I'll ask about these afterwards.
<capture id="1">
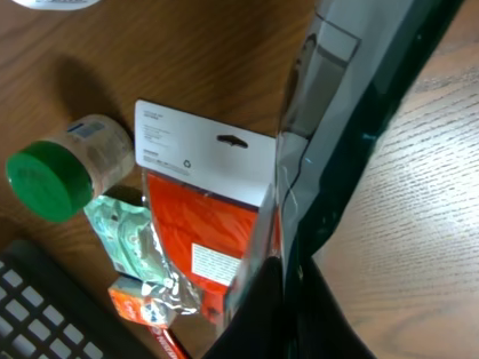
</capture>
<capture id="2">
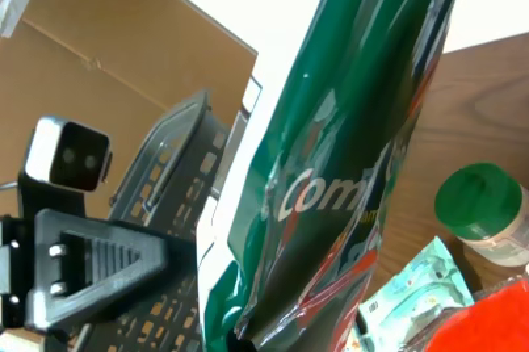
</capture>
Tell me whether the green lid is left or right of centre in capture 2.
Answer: right
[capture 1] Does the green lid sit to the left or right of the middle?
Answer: left
